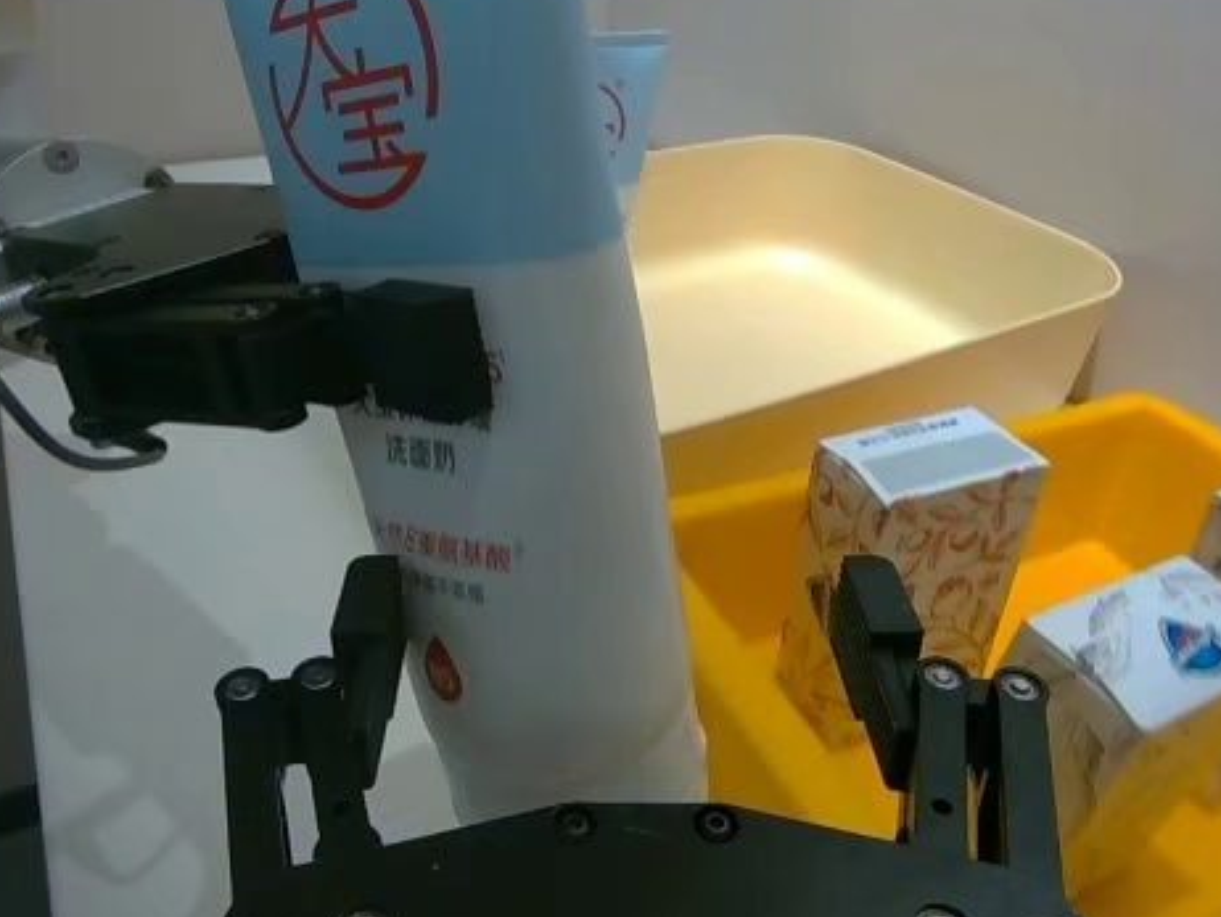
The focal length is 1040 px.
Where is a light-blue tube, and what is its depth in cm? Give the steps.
Pixel: (627, 54)
Opposite edges: (629, 33), (629, 218)
Apparent size = 218 − 33 = 185 px
Actual size ≈ 8.2 cm
Depth = focal length × actual size ÷ apparent size = 1040 × 8.2 ÷ 185 = 46.1 cm
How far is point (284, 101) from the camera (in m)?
0.15
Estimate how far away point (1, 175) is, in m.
0.24
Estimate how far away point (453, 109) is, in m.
0.14
